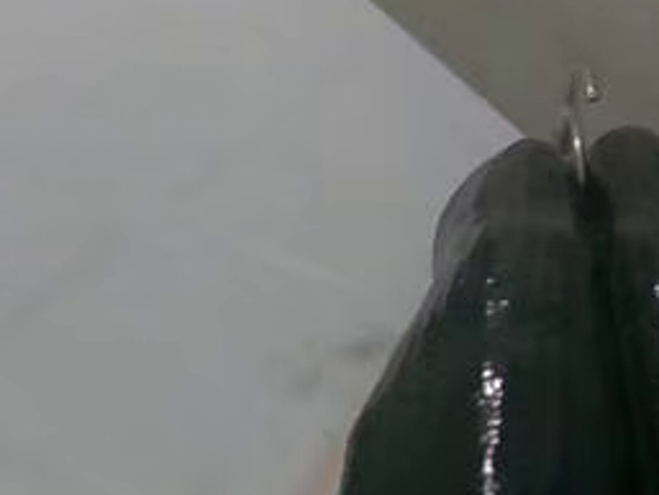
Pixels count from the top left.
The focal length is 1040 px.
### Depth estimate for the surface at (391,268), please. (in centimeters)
About 35.0cm from the camera.

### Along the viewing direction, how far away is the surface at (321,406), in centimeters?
I'd say 28.6cm.

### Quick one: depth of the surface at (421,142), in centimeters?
It's about 45.1cm away.

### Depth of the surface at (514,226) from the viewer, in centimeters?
Roughly 7.3cm.

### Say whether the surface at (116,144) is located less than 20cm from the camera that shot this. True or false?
False

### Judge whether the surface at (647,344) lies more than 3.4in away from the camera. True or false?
False

